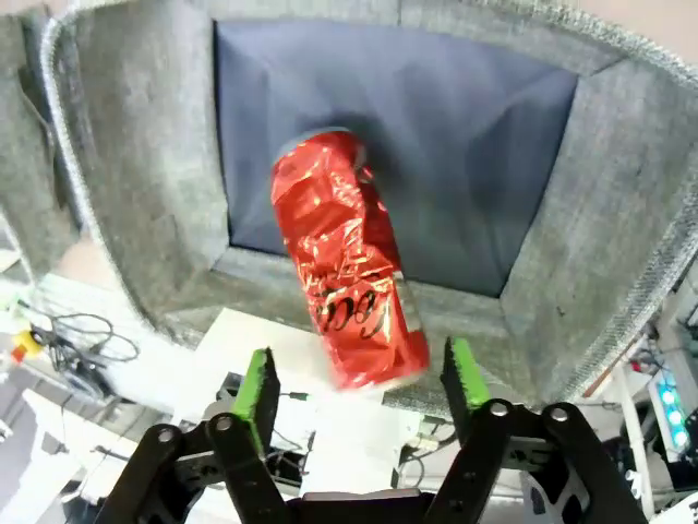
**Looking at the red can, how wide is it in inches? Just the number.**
2.2

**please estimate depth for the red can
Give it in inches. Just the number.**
7.9

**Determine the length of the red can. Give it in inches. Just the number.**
5.3

